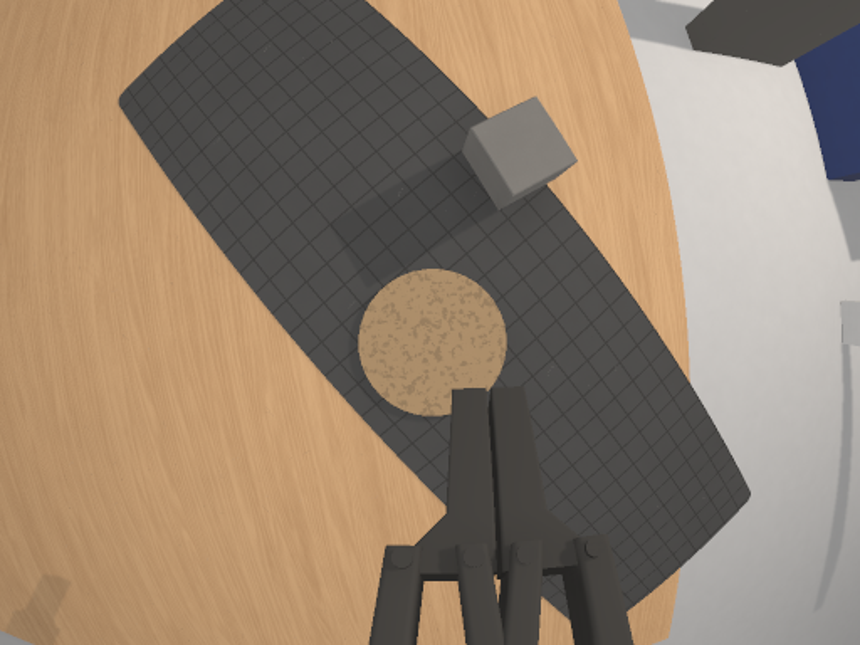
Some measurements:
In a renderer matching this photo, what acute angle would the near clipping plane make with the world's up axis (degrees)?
86 deg
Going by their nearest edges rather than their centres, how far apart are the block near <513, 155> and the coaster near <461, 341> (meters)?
0.052 m
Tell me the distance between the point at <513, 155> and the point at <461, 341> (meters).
0.126 m
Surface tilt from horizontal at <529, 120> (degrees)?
0 deg
